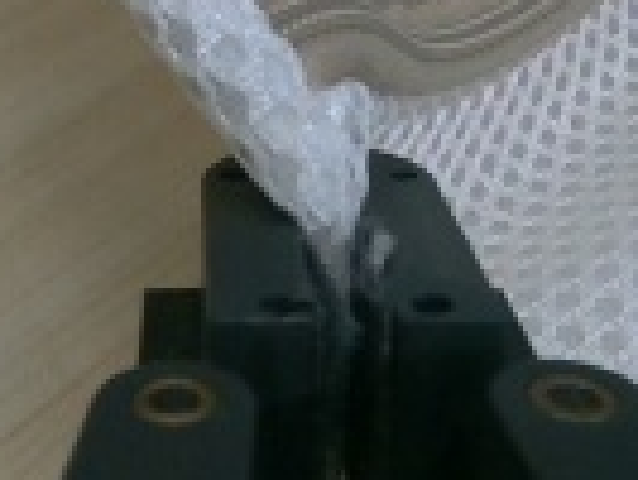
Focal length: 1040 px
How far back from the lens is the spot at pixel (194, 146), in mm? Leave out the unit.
145
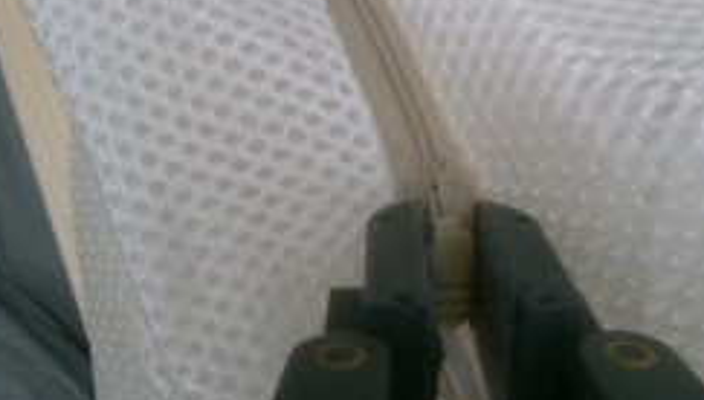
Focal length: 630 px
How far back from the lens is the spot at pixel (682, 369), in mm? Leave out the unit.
61
